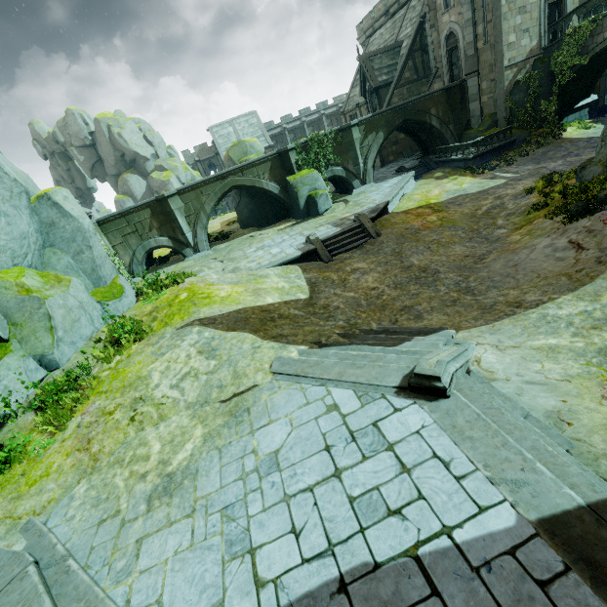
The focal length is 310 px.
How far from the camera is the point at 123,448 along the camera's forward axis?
287 inches

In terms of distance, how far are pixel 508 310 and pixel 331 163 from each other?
19686 millimetres

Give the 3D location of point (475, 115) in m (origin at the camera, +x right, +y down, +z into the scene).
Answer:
(14.00, -15.28, 25.50)

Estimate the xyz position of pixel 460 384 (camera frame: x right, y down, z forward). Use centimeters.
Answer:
(287, 148, 575)

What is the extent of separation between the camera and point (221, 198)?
2315 centimetres

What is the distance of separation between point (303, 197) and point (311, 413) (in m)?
19.4

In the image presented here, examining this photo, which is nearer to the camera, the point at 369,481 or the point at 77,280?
the point at 369,481

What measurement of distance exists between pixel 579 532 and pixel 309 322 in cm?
789

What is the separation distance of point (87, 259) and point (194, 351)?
25.7ft

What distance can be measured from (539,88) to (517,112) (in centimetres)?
191

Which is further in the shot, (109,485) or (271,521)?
(109,485)

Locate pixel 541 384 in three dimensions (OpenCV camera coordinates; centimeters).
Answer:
(451, 155, 596)

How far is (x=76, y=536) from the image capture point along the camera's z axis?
5.60 m

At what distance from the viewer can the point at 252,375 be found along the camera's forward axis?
7960mm

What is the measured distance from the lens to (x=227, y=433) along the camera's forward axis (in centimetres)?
658

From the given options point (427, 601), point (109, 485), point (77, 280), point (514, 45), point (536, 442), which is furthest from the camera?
point (514, 45)

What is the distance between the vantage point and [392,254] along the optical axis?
14348 mm

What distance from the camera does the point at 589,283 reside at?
7.84 metres

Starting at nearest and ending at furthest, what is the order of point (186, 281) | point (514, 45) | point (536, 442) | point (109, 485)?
point (536, 442) → point (109, 485) → point (186, 281) → point (514, 45)

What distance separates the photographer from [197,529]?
16.3 feet

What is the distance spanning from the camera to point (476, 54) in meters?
23.9

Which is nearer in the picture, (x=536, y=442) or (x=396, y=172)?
(x=536, y=442)

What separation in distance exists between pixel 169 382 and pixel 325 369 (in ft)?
14.4
